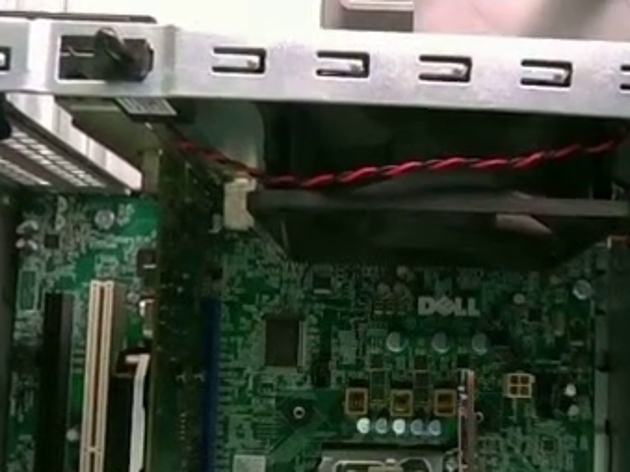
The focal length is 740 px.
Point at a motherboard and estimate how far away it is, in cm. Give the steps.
Location: (235, 446)
Edge pixels: (5, 465), (591, 469)
Span in the image = sqrt((591 - 5)**2 + (469 - 465)**2) = 586 px
Real span ~ 24.3 cm
Distance = focal length * real span / span in the image = 740 * 24.3 / 586 = 30.7 cm
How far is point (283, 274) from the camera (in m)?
0.31
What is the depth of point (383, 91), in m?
0.16
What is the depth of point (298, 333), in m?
0.31
